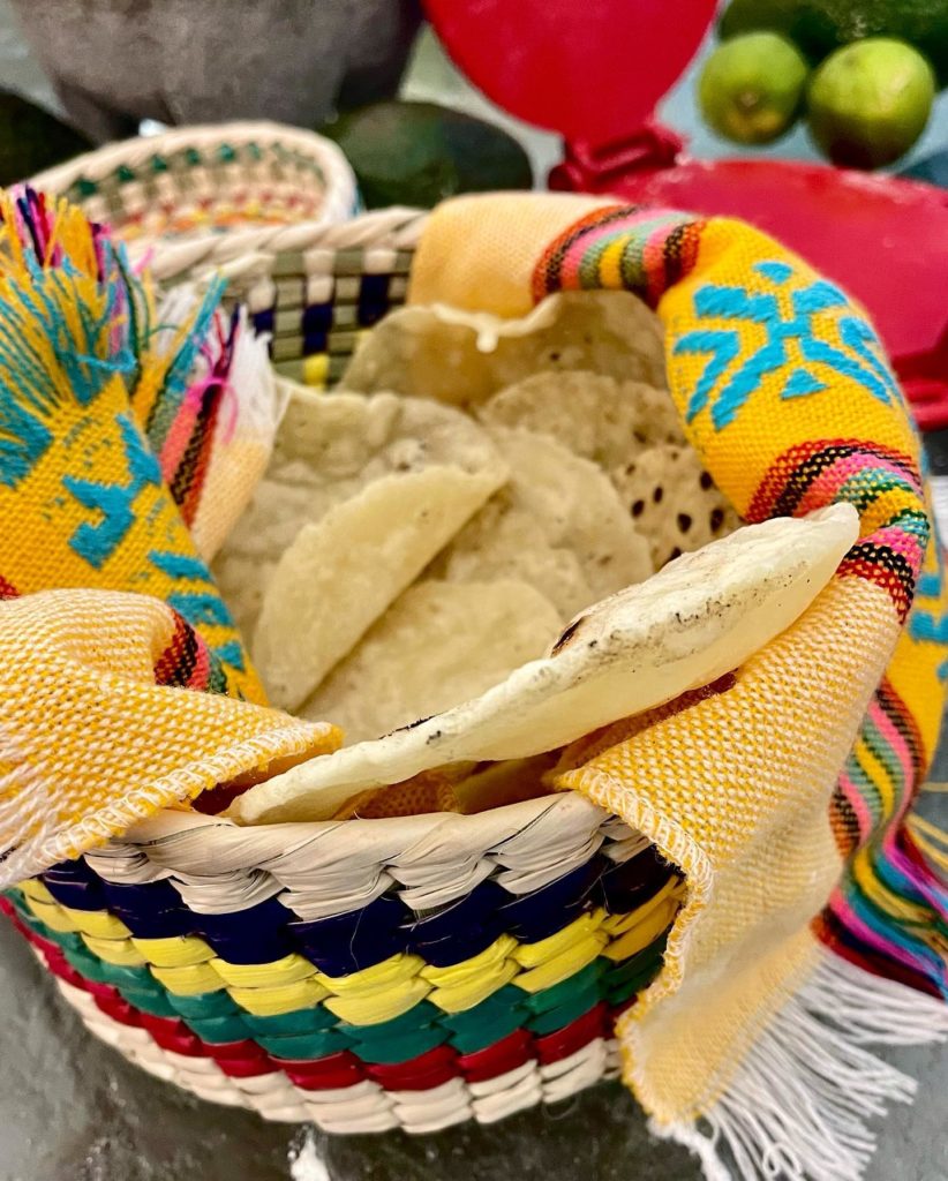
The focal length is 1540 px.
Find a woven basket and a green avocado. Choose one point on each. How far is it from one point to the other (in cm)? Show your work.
Woven basket: at (211, 194), depth ≈ 65.0 cm
Green avocado: at (426, 152), depth ≈ 62.0 cm
Difference in the image plane ≈ 9.2 cm
Depth difference = 65.0 − 62.0 = 3.0 cm
Total distance = √(difference in the image plane² + depth difference²) = √(9.2² + 3.0²) = 9.7 cm
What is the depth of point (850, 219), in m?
0.595
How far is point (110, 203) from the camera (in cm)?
62.4
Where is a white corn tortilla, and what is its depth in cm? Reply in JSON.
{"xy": [597, 666], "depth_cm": 31.1}
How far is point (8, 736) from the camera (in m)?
0.314
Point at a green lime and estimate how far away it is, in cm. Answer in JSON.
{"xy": [870, 102], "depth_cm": 60.8}
